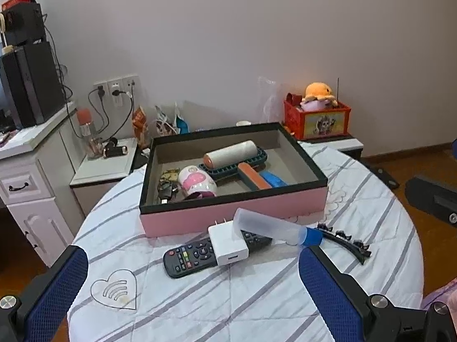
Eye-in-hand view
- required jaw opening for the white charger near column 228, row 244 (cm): 3.9
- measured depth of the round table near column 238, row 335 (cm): 22.3
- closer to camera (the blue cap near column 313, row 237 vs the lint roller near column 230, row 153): blue cap
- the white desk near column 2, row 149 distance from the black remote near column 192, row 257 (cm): 90.5
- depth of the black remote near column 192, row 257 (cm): 31.9
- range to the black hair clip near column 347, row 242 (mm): 288
